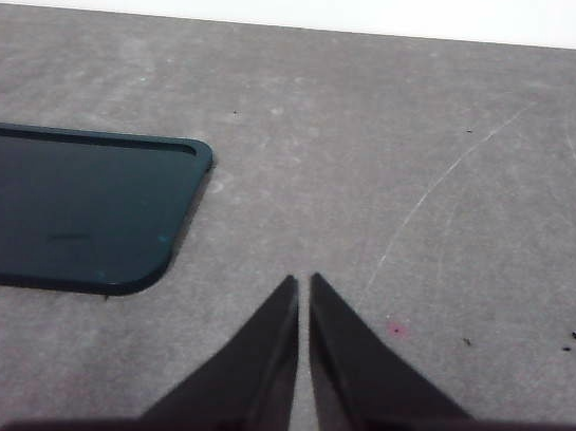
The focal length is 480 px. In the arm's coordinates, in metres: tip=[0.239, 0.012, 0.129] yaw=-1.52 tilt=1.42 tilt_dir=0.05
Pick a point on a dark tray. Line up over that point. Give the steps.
Dark tray: at (63, 209)
Spot straight below the gripper: below the picture
Gap right in the picture ≈ -0.158 m
Gap up in the picture ≈ 0.171 m
Picture right, in the arm's axes = (cos(yaw), sin(yaw)) = (cos(-1.52), sin(-1.52)) = (0.051, -0.999)
Picture up, in the arm's axes = (-sin(yaw), cos(yaw)) = (0.999, 0.051)
Move = gap right × picture right + gap up × picture up = -0.158 × (0.051, -0.999) + 0.171 × (0.999, 0.051) = (0.163, 0.167) m
Goal = tip + move = (0.239, 0.012) + (0.163, 0.167) = (0.402, 0.179) m
Distance to move = √(0.163² + 0.167²) = 0.233 m
Lined up already (within 0.02 m)? 0.233 ≥ 0.02, so no
